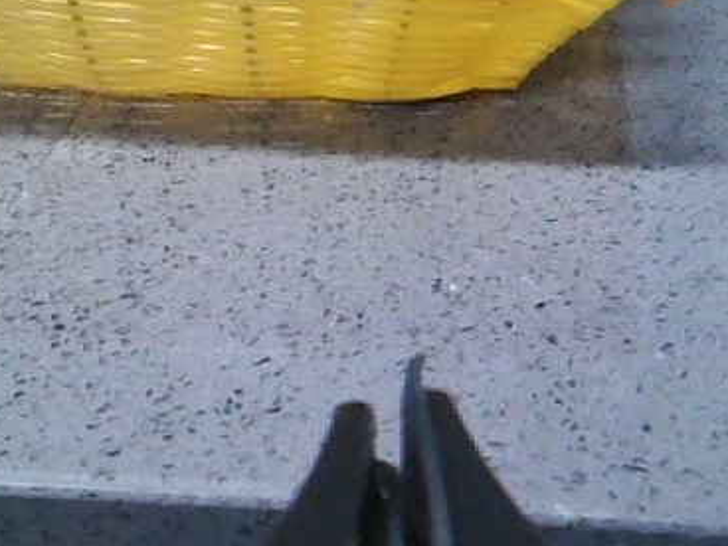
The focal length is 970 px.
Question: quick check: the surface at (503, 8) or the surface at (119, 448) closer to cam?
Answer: the surface at (119, 448)

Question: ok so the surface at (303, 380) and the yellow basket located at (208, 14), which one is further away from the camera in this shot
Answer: the yellow basket located at (208, 14)

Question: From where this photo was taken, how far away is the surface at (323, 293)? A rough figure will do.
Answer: 22cm

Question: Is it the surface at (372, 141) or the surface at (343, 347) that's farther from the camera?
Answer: the surface at (372, 141)

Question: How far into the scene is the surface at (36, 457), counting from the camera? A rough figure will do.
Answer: 19cm

